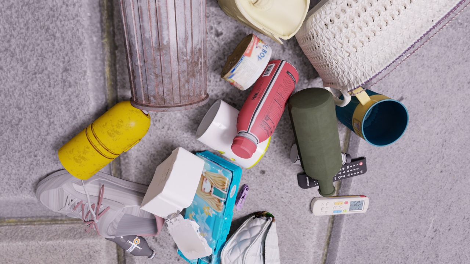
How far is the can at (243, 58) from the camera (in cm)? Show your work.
Opposite edges: (263, 41), (231, 83)
Physical size: about 8.6 cm
Apparent size = sqrt((263 - 231)^2 + (83 - 41)^2) = 53 px
Focal length: about 340 px
Depth = focal length * physical size / apparent size = 340 * 8.6 / 53 = 55.2 cm
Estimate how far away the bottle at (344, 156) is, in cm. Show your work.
Opposite edges: (290, 151), (349, 163)
Physical size: about 11.7 cm
Apparent size = sqrt((349 - 290)^2 + (163 - 151)^2) = 60 px
Depth = focal length * physical size / apparent size = 340 * 11.7 / 60 = 66.3 cm
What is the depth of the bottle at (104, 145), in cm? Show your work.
Opposite edges: (66, 170), (143, 110)
Physical size: about 16.2 cm
Apparent size = sqrt((143 - 66)^2 + (170 - 110)^2) = 98 px
Depth = focal length * physical size / apparent size = 340 * 16.2 / 98 = 56.2 cm
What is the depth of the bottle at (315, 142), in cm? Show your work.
Opposite edges: (307, 88), (331, 196)
Physical size: about 18.8 cm
Apparent size = sqrt((331 - 307)^2 + (196 - 88)^2) = 111 px
Depth = focal length * physical size / apparent size = 340 * 18.8 / 111 = 57.6 cm
